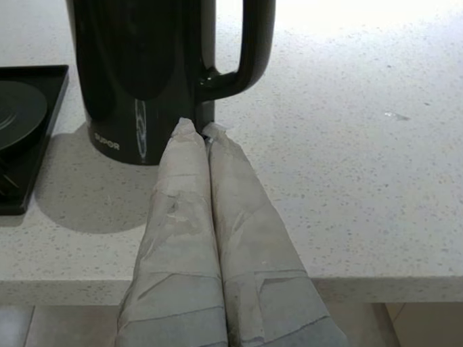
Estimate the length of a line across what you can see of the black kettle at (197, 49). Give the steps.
Physical size ~ 16.4 cm
Opposite edges: (75, 49), (270, 49)
Apparent size = 270 - 75 = 195 px
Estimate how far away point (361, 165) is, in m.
0.42
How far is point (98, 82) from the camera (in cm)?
38.2
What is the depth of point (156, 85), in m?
0.37
